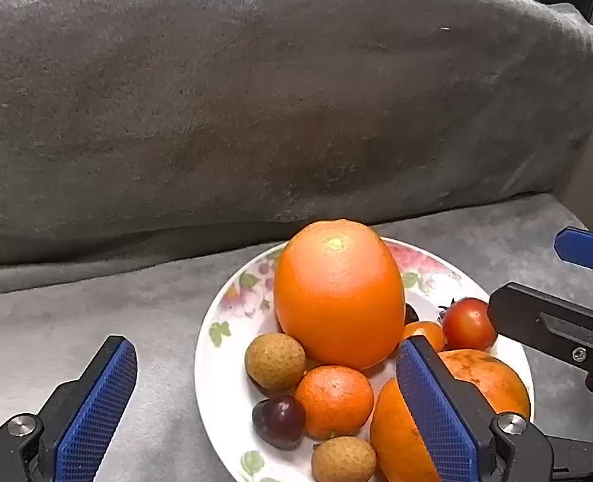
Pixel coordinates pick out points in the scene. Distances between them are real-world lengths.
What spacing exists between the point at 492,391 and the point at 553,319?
4.1 cm

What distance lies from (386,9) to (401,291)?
0.15 meters

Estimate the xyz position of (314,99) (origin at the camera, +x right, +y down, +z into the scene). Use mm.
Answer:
(10, -76, 213)

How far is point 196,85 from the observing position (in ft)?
0.59

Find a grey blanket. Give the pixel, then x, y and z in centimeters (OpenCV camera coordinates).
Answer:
[142,89], at (-7.0, -6.9, 16.9)

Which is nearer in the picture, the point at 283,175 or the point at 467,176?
the point at 283,175

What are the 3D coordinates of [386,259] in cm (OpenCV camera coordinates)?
(4.2, 0.9, 19.0)

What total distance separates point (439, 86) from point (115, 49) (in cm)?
19.9

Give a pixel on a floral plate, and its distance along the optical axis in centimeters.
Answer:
[232,430], 16.2 centimeters

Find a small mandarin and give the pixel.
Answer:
[333, 401]

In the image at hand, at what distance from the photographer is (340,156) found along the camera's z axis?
0.25m

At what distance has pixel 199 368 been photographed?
0.17m

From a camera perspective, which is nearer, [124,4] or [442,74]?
[124,4]

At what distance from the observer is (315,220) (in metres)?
0.28

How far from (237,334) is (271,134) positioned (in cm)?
10.7

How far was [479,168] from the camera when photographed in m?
0.33

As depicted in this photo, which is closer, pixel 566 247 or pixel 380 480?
pixel 380 480

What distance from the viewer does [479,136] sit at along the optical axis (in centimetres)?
29.9

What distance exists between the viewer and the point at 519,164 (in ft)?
1.13

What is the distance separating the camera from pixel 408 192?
307mm
